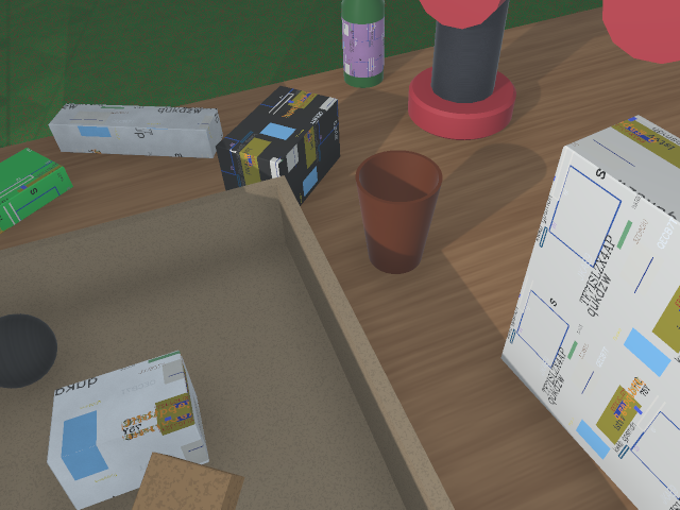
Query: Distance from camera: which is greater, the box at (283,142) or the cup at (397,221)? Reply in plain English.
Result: The box is the more distant one.
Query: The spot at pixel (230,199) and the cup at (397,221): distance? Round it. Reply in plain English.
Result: It's about 15 cm.
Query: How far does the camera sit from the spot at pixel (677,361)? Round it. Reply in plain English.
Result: About 29 cm from the camera.
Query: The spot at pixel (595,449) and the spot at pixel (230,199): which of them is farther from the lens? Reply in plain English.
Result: That would be the spot at pixel (230,199).
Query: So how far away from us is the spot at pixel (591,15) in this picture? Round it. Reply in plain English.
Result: Looks like 87 cm.
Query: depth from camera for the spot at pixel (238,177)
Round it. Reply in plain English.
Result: It's 56 cm away.
